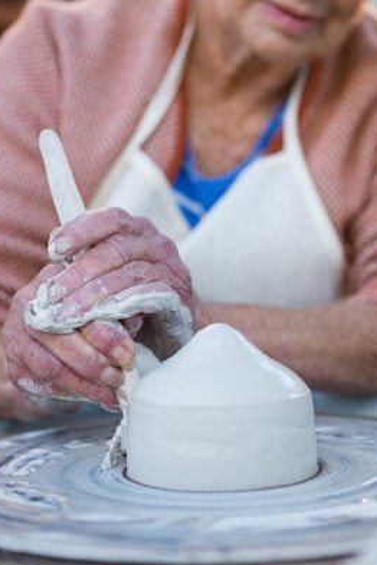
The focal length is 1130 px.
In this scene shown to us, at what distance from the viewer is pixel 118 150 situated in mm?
1519

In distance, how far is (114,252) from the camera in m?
0.97

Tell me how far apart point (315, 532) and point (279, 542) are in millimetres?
35

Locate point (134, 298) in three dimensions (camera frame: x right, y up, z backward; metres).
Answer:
(-0.05, -0.01, -0.95)

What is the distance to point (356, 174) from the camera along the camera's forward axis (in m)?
1.54

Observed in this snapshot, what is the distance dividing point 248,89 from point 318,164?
16 centimetres

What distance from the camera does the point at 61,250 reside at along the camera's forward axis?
0.96 metres

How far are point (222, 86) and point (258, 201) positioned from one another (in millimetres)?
179

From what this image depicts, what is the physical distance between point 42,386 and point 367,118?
732 millimetres

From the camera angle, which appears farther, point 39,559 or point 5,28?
point 5,28

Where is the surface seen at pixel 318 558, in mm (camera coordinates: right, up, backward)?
(85, -179, -742)

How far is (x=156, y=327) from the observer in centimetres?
104

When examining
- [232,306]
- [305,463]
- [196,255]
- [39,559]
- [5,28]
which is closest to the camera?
[39,559]

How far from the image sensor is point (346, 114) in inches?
61.1

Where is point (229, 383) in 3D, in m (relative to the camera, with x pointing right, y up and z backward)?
(0.03, -0.08, -0.88)

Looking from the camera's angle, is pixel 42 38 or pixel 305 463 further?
pixel 42 38

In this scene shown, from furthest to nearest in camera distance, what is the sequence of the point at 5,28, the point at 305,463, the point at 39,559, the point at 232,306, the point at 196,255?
the point at 5,28, the point at 196,255, the point at 232,306, the point at 305,463, the point at 39,559

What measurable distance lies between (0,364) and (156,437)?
40cm

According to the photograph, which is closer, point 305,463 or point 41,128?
point 305,463

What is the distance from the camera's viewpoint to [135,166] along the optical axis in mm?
1519

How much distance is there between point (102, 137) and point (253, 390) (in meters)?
0.71

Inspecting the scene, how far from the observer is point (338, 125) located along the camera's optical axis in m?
1.55

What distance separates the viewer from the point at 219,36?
1.57 meters
